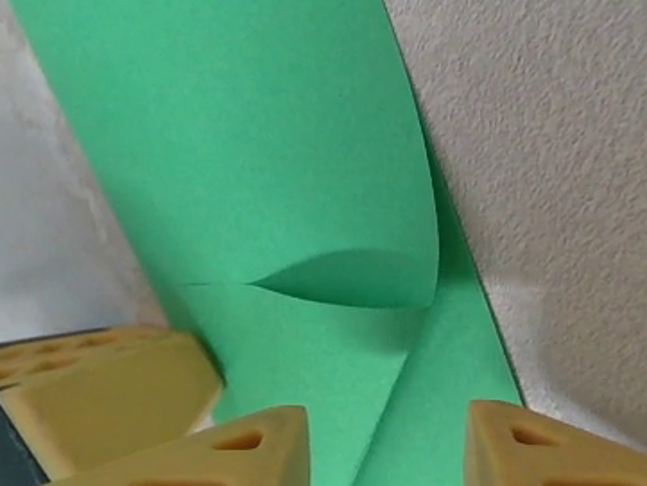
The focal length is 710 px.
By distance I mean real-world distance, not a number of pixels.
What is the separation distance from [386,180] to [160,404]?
0.079m

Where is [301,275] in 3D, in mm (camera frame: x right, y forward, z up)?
(-4, 127, -6)

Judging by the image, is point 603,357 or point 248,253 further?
point 248,253

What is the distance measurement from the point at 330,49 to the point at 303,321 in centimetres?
5.5

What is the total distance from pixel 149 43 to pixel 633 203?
9.1 centimetres

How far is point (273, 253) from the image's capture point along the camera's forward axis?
13.1 cm

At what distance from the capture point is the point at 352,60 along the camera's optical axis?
9.6 centimetres

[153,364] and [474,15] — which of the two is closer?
[474,15]

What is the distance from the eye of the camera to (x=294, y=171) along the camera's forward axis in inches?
4.55

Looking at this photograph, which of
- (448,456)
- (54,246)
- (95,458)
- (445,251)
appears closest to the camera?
(445,251)

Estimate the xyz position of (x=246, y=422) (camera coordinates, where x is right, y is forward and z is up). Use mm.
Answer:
(-9, 88, -21)

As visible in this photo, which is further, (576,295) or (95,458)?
(95,458)

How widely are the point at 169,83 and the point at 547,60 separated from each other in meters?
0.077

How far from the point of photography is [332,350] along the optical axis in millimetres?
131

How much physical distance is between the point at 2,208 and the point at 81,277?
0.044 metres

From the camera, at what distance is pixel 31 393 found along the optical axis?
0.139m

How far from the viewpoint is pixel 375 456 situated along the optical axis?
13.6cm

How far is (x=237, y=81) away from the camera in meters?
0.116

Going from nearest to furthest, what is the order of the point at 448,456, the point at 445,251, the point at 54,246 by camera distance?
the point at 445,251
the point at 448,456
the point at 54,246

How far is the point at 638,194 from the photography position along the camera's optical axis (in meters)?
0.075

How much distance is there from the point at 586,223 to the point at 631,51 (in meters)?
0.021

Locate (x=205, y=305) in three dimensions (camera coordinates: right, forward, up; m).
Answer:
(-0.025, 0.158, -0.013)

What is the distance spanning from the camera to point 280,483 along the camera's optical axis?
76 millimetres
